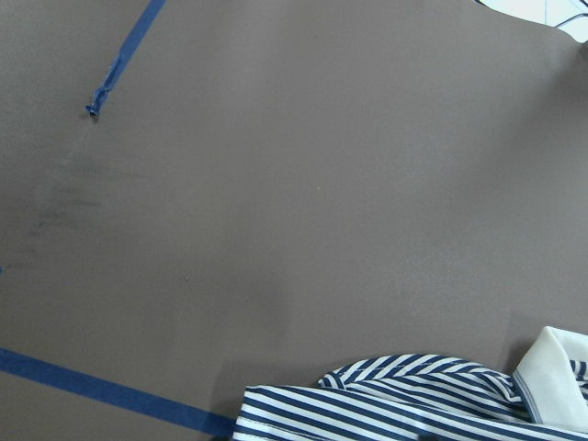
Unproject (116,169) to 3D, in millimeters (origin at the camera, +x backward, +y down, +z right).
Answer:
(-264, -33, -110)

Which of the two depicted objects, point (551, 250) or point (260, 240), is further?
point (551, 250)

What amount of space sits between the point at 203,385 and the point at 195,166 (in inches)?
5.24

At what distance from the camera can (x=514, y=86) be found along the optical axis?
36.7cm

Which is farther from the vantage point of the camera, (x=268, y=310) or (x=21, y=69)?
(x=21, y=69)

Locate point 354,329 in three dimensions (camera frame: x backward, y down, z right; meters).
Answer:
(-0.256, 0.064, 0.036)

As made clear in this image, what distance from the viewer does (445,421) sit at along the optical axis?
22.8 cm

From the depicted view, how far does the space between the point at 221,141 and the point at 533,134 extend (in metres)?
0.25

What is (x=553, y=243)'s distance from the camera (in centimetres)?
31.1

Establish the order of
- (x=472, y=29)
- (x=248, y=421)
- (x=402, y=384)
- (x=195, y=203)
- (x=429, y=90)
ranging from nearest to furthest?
(x=248, y=421)
(x=402, y=384)
(x=195, y=203)
(x=429, y=90)
(x=472, y=29)

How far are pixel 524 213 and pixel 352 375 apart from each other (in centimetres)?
18.2

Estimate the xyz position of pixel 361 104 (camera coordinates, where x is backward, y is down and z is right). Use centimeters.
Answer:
(-32.5, -9.0, 5.1)

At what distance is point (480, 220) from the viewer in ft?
1.00

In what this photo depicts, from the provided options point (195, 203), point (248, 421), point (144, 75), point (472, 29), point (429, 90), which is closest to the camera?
point (248, 421)

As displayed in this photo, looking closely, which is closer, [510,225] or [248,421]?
[248,421]

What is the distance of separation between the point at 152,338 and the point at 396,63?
0.28m

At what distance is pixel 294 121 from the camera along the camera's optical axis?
0.31 m

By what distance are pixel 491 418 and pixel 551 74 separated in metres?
0.31

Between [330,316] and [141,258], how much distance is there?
115mm

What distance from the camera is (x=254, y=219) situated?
270 mm

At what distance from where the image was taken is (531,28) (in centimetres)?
40.3

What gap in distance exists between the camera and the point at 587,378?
26.4cm

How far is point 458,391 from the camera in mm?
246
